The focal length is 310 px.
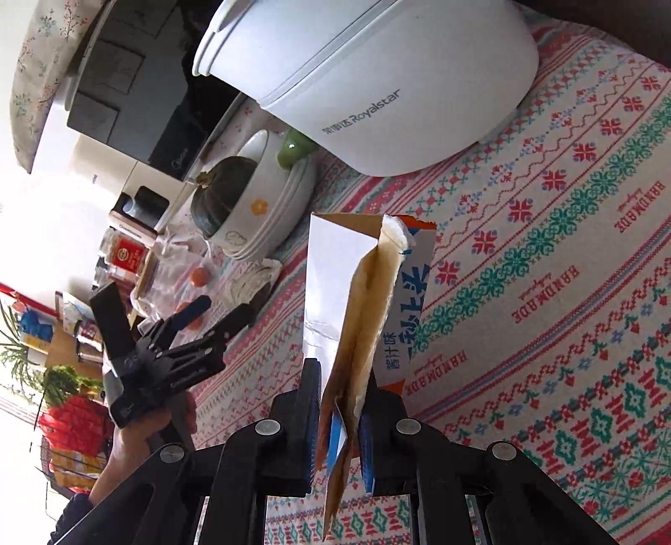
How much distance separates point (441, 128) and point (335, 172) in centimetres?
16.5

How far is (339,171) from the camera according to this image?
1.037ft

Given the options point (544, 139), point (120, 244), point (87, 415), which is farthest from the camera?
point (120, 244)

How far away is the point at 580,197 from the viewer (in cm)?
12.2

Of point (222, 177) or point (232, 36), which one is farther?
point (222, 177)

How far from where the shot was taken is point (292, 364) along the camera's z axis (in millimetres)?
254

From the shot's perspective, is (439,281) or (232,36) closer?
(232,36)

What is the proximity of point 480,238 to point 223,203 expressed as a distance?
0.252 meters

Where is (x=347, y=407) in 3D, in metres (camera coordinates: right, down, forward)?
(0.003, 0.035, 0.082)

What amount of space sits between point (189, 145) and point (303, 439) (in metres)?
0.453

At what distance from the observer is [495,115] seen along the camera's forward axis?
16.0 cm

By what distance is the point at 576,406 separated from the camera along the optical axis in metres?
0.094

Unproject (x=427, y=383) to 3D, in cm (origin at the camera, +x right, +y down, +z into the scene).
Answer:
(4.9, 5.4, 15.7)

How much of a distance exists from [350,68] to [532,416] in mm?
193

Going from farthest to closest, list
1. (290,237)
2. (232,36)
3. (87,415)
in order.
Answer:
(87,415) > (290,237) > (232,36)

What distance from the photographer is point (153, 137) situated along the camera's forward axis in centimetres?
36.4

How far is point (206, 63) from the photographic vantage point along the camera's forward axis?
0.494 ft

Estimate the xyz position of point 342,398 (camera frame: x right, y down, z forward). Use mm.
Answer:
(2, 34, 86)

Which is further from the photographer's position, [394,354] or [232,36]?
[232,36]

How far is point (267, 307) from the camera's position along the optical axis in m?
0.330

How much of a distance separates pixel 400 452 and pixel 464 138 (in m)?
0.186

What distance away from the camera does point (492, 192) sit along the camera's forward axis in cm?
16.9

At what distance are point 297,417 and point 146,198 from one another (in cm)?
62.1
